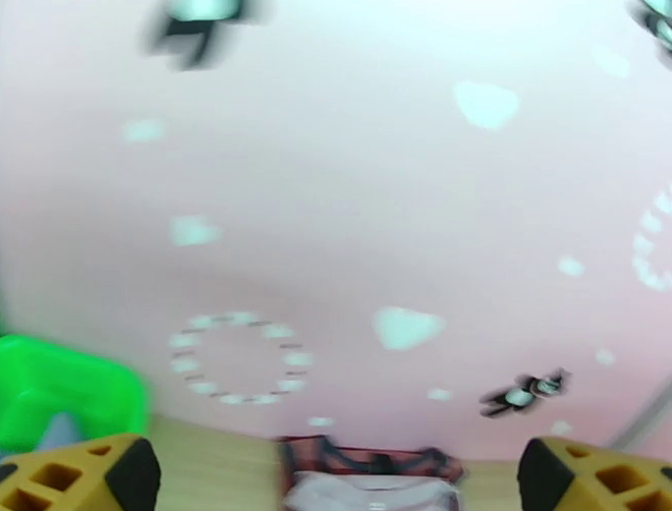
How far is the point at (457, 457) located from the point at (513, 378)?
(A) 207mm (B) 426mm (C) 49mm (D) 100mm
A
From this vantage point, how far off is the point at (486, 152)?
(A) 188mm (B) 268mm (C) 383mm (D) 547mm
C
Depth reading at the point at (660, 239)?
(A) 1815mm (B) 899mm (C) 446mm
C
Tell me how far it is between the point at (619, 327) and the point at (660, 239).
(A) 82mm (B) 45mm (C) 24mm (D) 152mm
D
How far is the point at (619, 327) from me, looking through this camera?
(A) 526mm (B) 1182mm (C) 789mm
A
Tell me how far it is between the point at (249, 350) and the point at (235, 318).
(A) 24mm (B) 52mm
B
